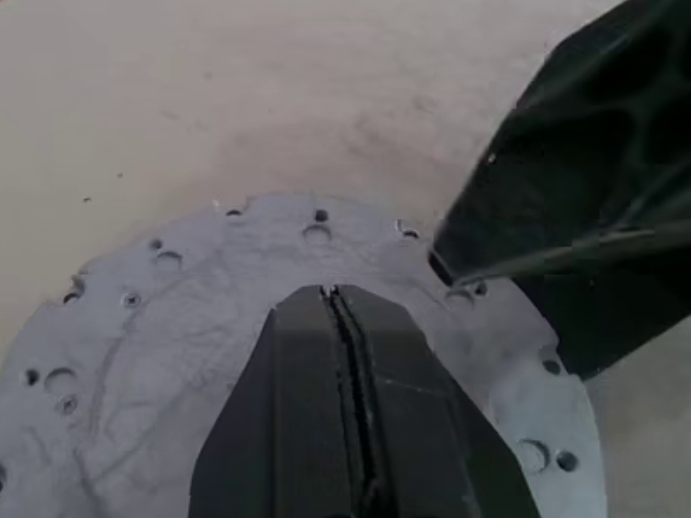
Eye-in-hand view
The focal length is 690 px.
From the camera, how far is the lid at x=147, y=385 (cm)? 9.9
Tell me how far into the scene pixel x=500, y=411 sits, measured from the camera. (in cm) 10.3
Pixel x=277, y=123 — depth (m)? 0.204
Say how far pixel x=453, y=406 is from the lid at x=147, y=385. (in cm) 5.0
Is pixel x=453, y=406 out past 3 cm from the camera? yes
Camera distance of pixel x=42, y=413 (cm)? 9.6
